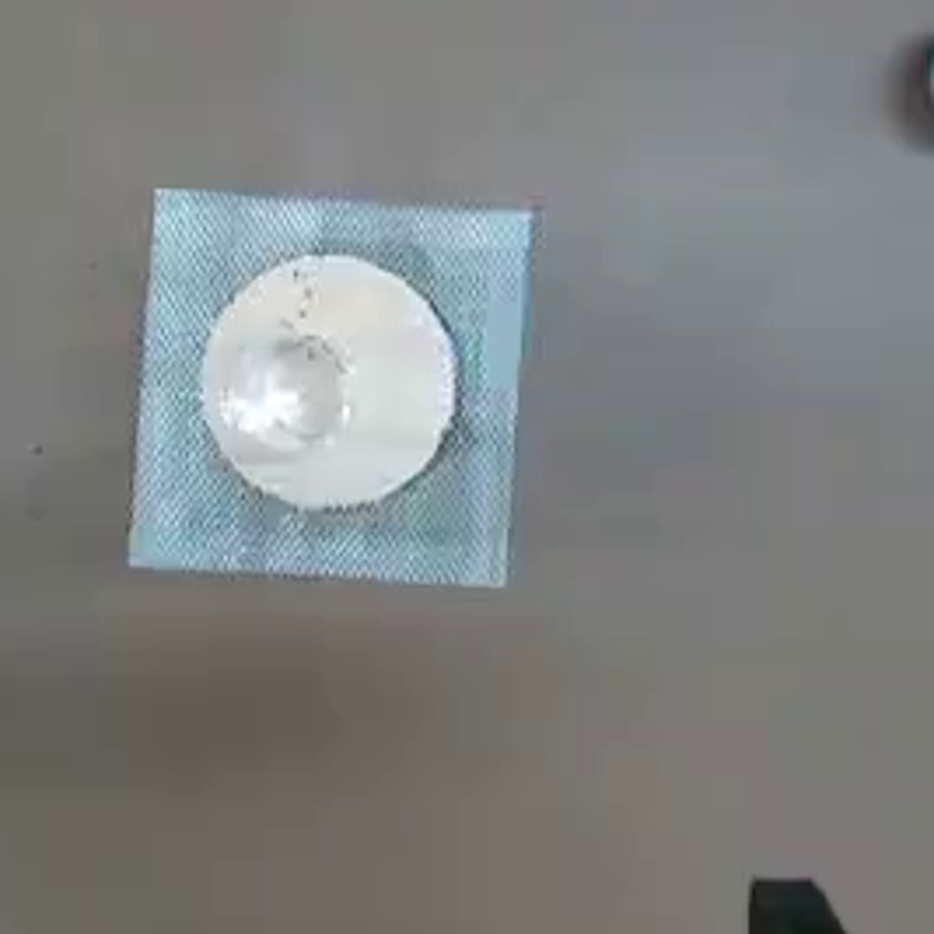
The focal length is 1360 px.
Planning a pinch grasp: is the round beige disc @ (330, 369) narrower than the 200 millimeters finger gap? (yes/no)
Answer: Yes
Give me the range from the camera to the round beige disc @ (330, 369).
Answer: Approximately 440 millimeters
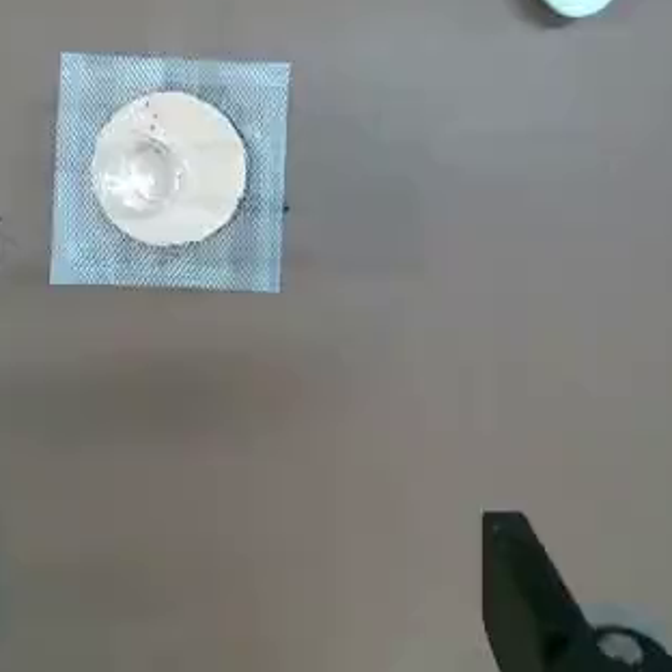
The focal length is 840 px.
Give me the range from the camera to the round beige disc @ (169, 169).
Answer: Approximately 445 millimeters
